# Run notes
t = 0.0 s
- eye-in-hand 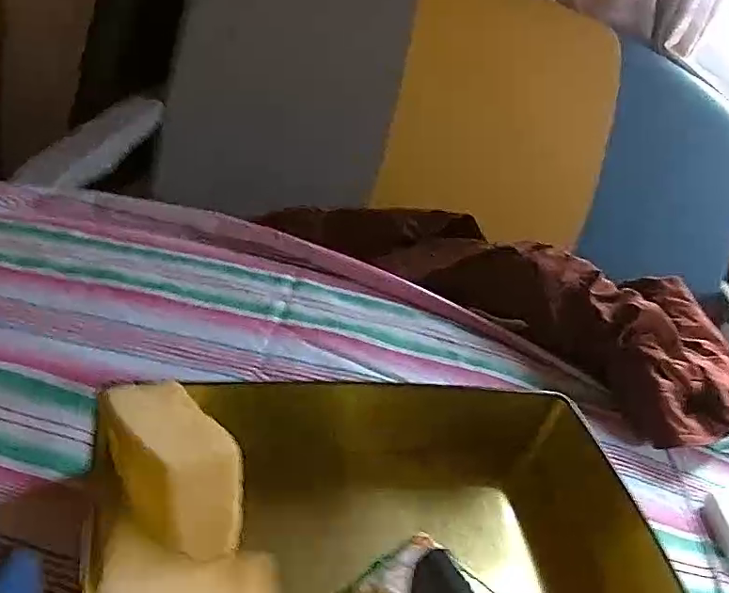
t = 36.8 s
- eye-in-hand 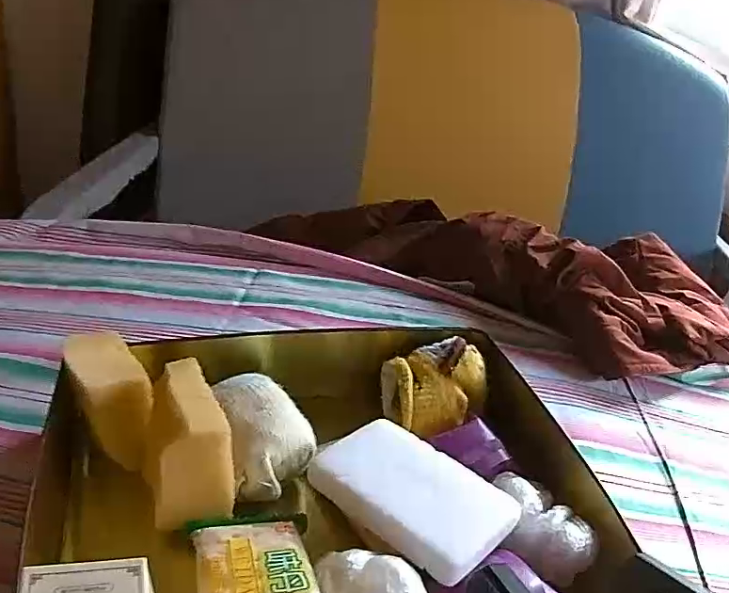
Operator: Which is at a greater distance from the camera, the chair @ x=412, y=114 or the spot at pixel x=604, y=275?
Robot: chair @ x=412, y=114
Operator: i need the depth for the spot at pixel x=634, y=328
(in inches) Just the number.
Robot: 19.3
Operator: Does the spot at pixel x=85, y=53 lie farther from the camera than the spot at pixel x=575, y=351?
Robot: yes
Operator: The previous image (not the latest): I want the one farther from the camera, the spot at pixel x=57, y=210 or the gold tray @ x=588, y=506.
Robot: spot at pixel x=57, y=210
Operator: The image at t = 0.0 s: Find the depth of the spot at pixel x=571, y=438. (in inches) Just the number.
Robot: 12.9
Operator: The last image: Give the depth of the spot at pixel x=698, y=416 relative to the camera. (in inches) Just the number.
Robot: 18.0
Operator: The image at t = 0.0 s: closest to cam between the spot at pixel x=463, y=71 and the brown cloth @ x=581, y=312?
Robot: brown cloth @ x=581, y=312
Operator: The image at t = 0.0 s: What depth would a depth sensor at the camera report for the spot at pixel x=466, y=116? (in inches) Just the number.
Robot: 36.4
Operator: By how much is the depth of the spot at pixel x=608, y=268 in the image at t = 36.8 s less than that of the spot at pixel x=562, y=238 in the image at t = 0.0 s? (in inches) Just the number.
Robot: 19.3
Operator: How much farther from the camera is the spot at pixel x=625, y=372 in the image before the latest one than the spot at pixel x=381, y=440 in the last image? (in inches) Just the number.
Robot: 6.2
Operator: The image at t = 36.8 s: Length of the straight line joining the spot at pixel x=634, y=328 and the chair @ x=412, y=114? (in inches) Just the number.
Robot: 24.2
